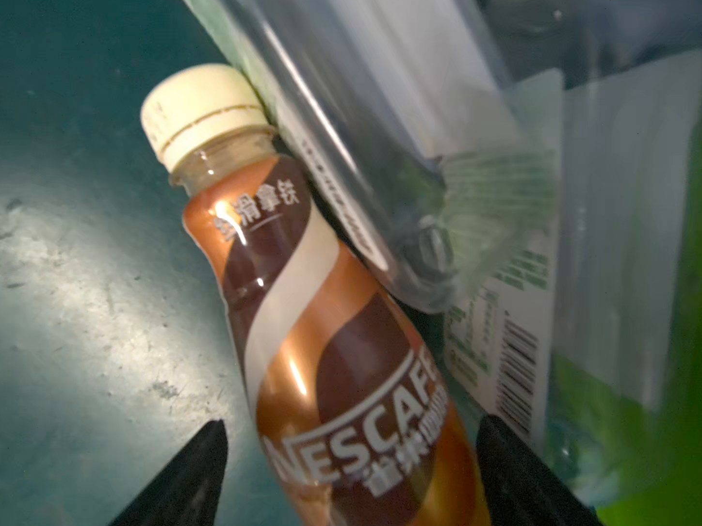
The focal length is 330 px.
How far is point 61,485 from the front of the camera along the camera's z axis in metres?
0.123

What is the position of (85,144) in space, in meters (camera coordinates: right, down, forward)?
(-0.087, -0.037, 0.103)

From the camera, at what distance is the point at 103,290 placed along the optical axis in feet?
0.370

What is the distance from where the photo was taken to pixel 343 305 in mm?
81

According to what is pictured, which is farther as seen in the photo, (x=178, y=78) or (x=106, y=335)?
(x=106, y=335)

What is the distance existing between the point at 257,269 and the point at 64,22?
0.323 ft

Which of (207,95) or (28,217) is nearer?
(207,95)

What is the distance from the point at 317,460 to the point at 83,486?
0.374 feet

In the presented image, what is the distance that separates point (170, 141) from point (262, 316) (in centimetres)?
4.7

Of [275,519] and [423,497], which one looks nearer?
[423,497]

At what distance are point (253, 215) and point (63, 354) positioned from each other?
0.313ft

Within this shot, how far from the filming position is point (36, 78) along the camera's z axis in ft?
0.316

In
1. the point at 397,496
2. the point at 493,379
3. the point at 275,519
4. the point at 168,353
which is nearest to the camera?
the point at 397,496

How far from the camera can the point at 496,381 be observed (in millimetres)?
97

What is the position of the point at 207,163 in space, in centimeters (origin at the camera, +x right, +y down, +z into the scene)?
(-3.6, -2.4, 8.0)

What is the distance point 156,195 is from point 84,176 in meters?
0.023

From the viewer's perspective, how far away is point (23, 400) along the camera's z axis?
0.114 m

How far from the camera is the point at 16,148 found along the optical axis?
0.099m

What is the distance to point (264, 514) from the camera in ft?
0.479

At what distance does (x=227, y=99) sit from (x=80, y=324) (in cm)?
9.3

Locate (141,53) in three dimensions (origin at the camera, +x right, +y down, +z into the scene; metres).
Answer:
(-0.068, -0.064, 0.101)

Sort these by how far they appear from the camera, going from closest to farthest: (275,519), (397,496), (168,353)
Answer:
(397,496) → (168,353) → (275,519)

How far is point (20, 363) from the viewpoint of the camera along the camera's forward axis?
0.367ft
